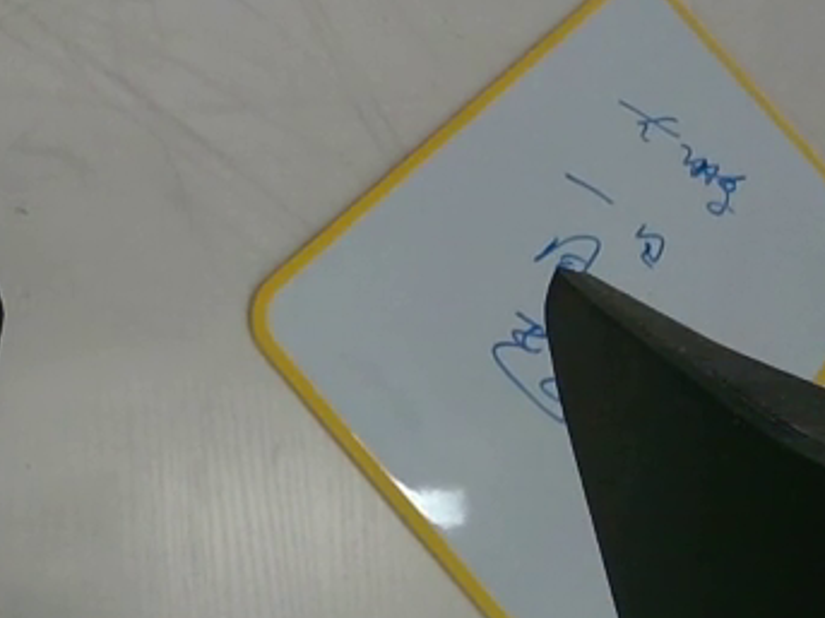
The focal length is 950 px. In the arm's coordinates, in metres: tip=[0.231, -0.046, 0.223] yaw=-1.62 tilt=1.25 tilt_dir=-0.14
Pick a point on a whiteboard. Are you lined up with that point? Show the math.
Whiteboard: at (624, 155)
Where the gripper would land if lowered vertically: (111, 426)
Offset right in the picture ~ 0.237 m
Offset up in the picture ~ 0.134 m
Picture right, in the arm's axes = (cos(yaw), sin(yaw)) = (cos(-1.62), sin(-1.62)) = (-0.049, -0.999)
Picture up, in the arm's axes = (-sin(yaw), cos(yaw)) = (0.999, -0.049)
Move = offset right * picture right + offset up * picture up = 0.237 * (-0.049, -0.999) + 0.134 * (0.999, -0.049) = (0.122, -0.243) m
New position = tip + move = (0.231, -0.046) + (0.122, -0.243) = (0.353, -0.289) m
Length of the move = sqrt(0.122**2 + (-0.243)**2) = 0.272 m
Lined up (within 0.02 m)? 0.272 >= 0.02, so no
